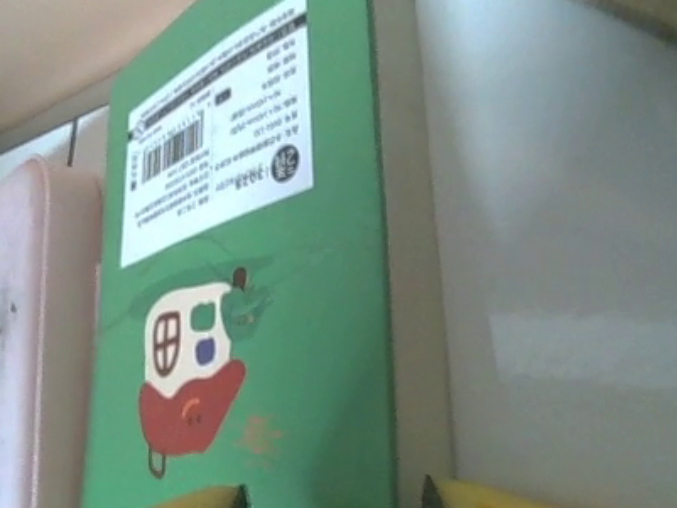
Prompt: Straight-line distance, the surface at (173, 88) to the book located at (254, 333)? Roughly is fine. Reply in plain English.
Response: My estimate is 7 centimetres.

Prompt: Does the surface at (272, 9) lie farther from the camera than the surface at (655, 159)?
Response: Yes.

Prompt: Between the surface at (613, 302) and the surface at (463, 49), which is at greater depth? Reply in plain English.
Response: the surface at (463, 49)

